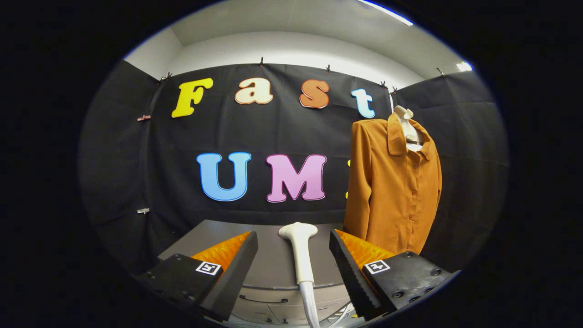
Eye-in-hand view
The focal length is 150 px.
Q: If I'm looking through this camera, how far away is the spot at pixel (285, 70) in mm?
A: 801 millimetres.
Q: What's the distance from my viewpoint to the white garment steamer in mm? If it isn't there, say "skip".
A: 275 millimetres.
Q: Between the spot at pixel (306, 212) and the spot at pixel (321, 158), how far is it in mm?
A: 373 millimetres.
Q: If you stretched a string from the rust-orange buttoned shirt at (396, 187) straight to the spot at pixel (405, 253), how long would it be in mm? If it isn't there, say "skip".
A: 347 millimetres.
